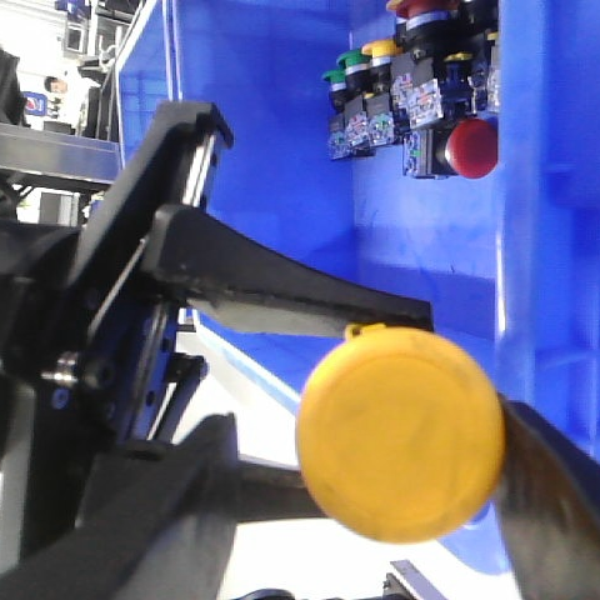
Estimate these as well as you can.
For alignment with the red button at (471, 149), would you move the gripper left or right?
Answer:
Right
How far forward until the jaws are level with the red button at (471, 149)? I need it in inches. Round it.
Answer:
11 in
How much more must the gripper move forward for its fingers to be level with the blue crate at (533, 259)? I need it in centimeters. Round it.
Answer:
5 cm
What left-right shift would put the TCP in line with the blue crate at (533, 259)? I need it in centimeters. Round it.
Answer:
Right: 4 cm
